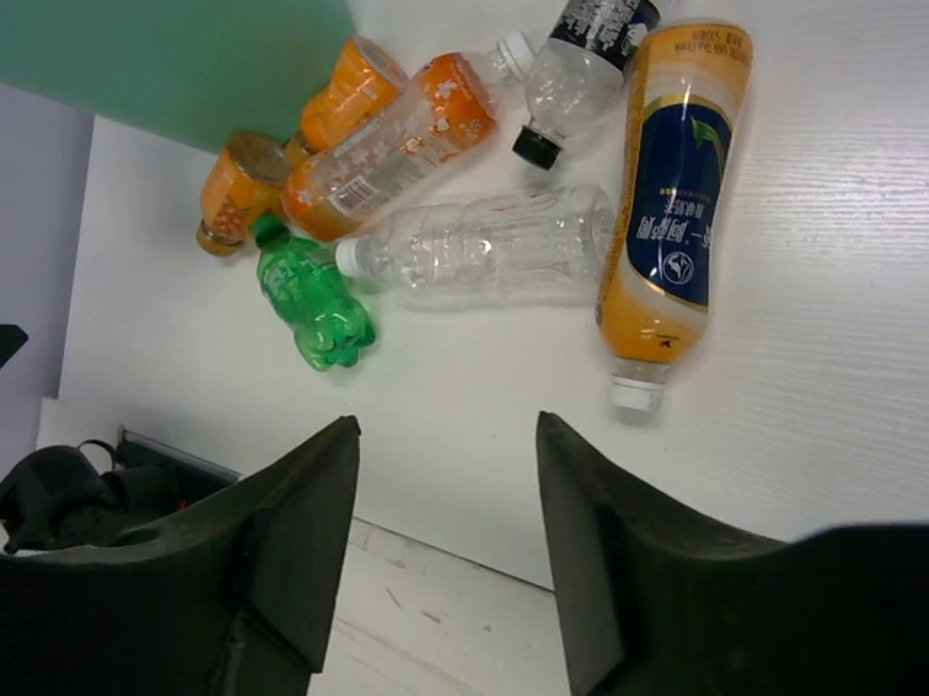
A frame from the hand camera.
How far does the hand have to reach forward to get level with the blue-labelled bottle near (671,205)? Give it in mm. Tell me briefly.
Close to 176 mm.
The blue-labelled bottle near (671,205) left of the gripper? Return a boolean.
False
